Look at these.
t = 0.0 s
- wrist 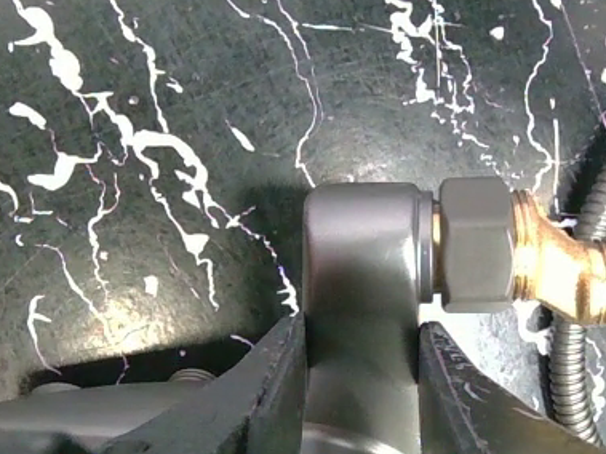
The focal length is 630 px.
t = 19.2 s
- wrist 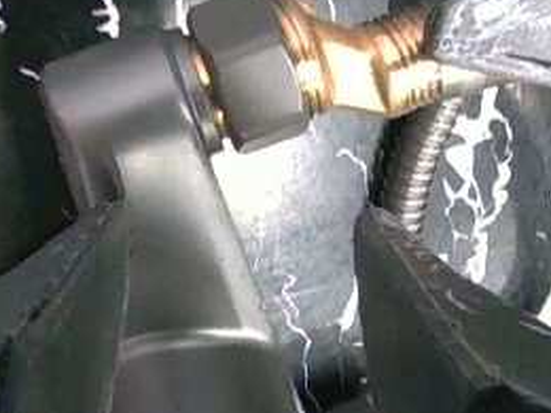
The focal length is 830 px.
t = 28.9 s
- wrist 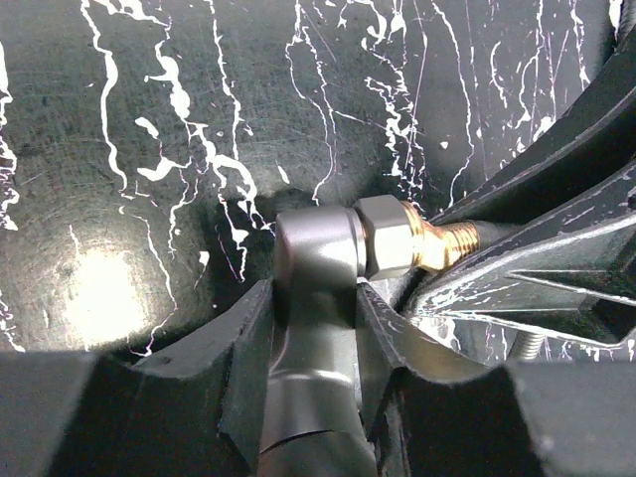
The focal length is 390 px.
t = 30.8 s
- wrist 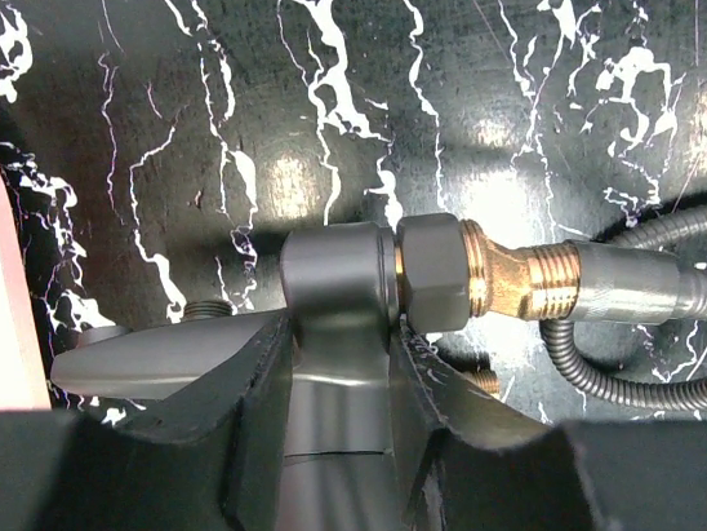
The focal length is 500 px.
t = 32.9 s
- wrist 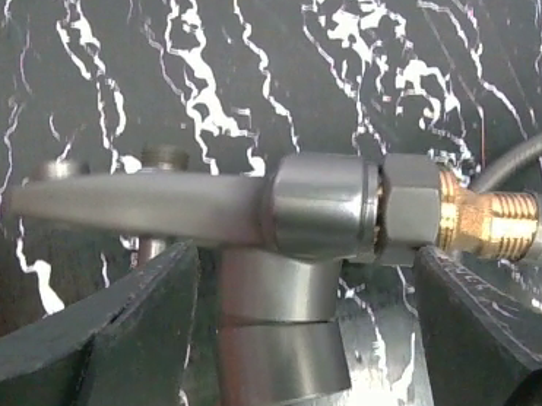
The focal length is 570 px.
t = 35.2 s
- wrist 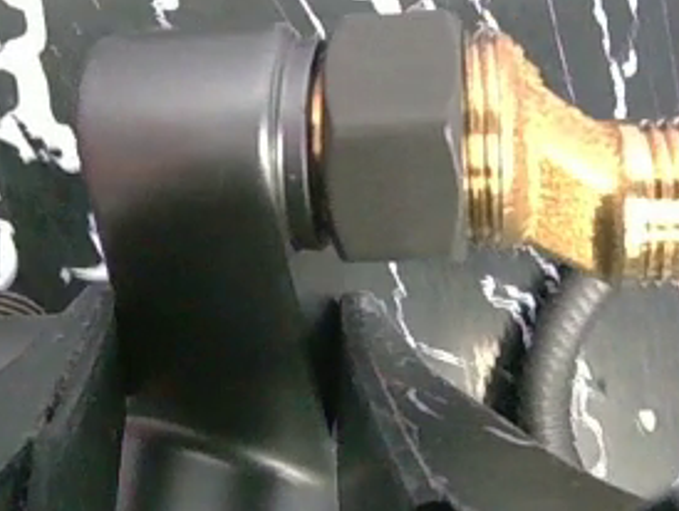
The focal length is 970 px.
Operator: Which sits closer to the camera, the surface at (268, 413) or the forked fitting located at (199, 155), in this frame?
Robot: Of the surface at (268, 413) and the forked fitting located at (199, 155), the shallower in depth is the forked fitting located at (199, 155).
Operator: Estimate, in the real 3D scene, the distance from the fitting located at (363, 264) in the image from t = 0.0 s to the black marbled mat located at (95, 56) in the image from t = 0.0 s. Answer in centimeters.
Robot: Taking depth into account, the fitting located at (363, 264) in the image from t = 0.0 s and the black marbled mat located at (95, 56) in the image from t = 0.0 s are 13.5 centimetres apart.
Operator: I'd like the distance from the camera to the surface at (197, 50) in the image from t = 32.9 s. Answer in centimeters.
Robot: The surface at (197, 50) in the image from t = 32.9 s lies at roughly 35.2 centimetres from the camera.
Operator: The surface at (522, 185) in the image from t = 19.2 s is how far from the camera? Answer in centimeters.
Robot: The image puts the surface at (522, 185) in the image from t = 19.2 s at a depth of 26.3 centimetres.
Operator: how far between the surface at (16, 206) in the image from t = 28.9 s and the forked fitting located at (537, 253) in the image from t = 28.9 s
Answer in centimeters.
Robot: The straight-line distance between the surface at (16, 206) in the image from t = 28.9 s and the forked fitting located at (537, 253) in the image from t = 28.9 s is 21.2 centimetres.
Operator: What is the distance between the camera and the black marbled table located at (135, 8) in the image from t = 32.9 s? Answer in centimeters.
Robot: The image puts the black marbled table located at (135, 8) in the image from t = 32.9 s at a depth of 36.0 centimetres.
